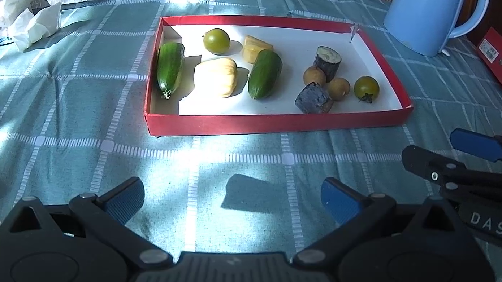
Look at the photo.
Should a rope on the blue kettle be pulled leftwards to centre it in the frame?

Yes.

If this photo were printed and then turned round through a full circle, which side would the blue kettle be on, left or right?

Right.

